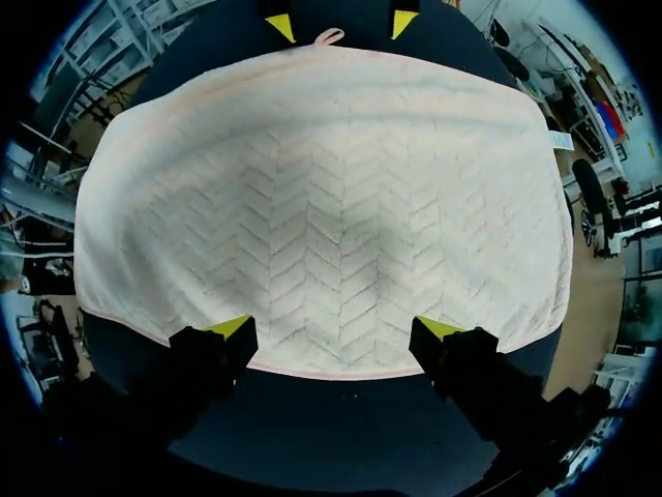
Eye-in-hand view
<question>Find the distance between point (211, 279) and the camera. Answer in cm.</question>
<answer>Approx. 14.9cm</answer>
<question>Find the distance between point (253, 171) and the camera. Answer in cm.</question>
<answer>Approx. 16.0cm</answer>
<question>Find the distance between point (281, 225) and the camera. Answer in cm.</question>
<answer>Approx. 15.5cm</answer>
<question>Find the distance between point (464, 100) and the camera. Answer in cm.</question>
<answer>Approx. 17.1cm</answer>
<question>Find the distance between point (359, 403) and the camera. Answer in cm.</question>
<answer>Approx. 14.3cm</answer>
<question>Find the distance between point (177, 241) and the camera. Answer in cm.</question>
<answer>Approx. 15.3cm</answer>
